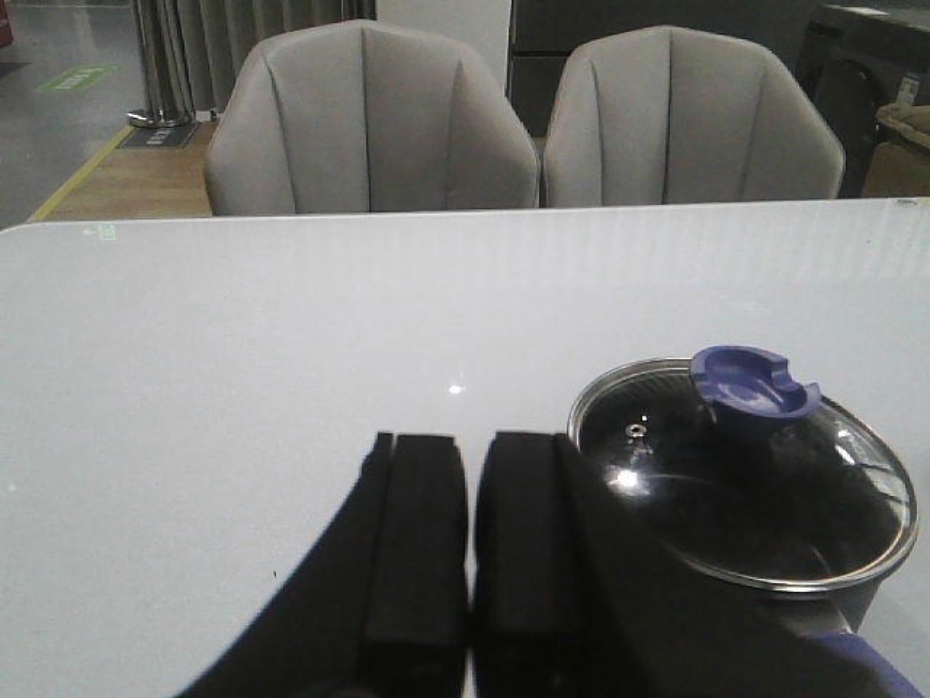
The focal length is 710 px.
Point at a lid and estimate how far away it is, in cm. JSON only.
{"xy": [792, 500], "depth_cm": 33.6}
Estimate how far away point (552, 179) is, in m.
1.071
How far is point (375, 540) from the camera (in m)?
0.086
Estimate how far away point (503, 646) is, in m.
0.078
